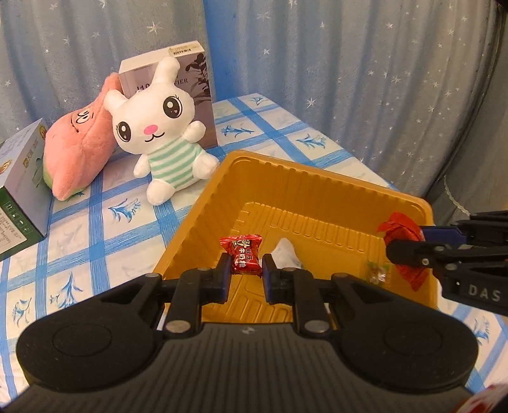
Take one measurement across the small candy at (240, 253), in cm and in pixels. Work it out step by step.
Actual size ≈ 2.6 cm
Opposite edges: (240, 274), (241, 235)
Size in the image = √((241 − 240)² + (274 − 235)²) = 39 px
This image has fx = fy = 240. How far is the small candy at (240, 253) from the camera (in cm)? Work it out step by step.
Depth = focal length × actual size ÷ size in the image = 240 × 2.6 ÷ 39 = 16.0 cm
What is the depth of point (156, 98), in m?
0.266
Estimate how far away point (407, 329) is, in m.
0.050
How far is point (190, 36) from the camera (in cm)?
42.3
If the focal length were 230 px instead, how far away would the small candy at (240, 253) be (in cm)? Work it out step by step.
Depth = focal length × actual size ÷ size in the image = 230 × 2.6 ÷ 39 = 15.3 cm
